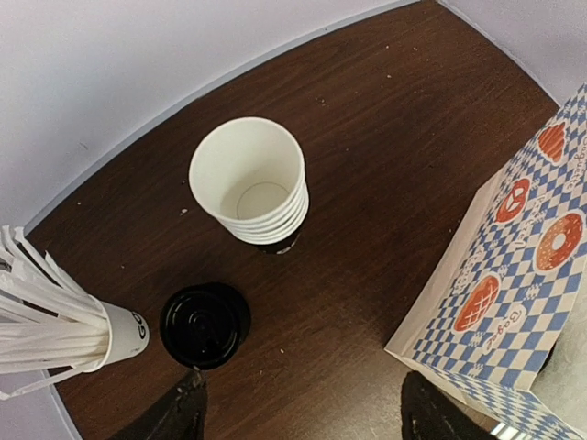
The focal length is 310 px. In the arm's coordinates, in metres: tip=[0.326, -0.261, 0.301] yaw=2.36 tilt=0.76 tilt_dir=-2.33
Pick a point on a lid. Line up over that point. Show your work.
Lid: pixel (206, 316)
Where the gripper would land: (309, 348)
Error right in the image ≈ -0.110 m
Error up in the image ≈ 0.033 m
Image right, in the arm's axes = (cos(yaw), sin(yaw)) = (cos(2.36), sin(2.36)) = (-0.710, 0.704)
Image up, in the arm's axes = (-sin(yaw), cos(yaw)) = (-0.704, -0.710)
Move = error right · image right + error up · image up = -0.110 · (-0.710, 0.704) + 0.033 · (-0.704, -0.710) = (0.055, -0.101) m
Goal = tip + move = (0.326, -0.261) + (0.055, -0.101) = (0.381, -0.362) m
Distance to move = √(0.055² + (-0.101)²) = 0.115 m
Lined up before the move (within 0.02 m)? 0.115 ≥ 0.02, so no
